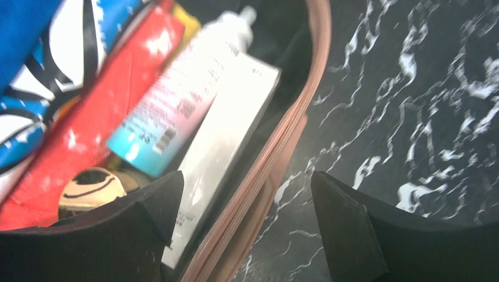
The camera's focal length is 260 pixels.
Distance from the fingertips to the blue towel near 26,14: 17cm.
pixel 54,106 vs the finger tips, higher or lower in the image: Higher.
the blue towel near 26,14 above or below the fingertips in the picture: Above.
